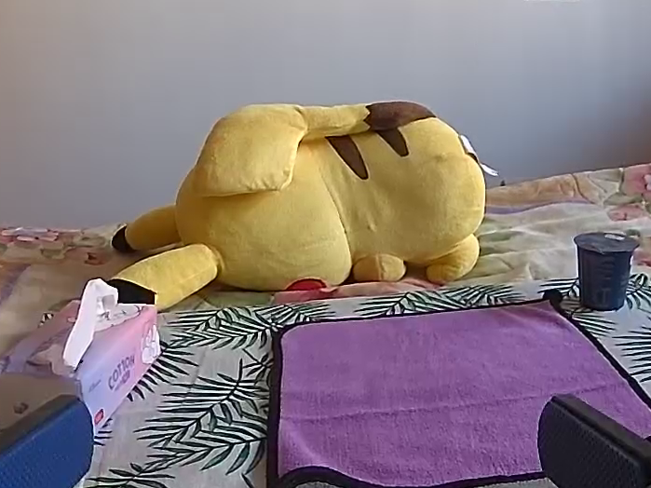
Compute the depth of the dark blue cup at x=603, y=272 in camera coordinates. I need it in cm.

64.4 cm, roughly.

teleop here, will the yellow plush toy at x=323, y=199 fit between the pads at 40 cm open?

Yes.

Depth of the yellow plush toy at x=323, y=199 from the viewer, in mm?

Approximately 815 mm.

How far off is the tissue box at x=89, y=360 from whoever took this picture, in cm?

Looks like 49.0 cm.

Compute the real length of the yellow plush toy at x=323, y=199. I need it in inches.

I'd put the yellow plush toy at x=323, y=199 at 14.8 in.

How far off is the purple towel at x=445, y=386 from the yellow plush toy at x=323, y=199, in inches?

roughly 13.6 in

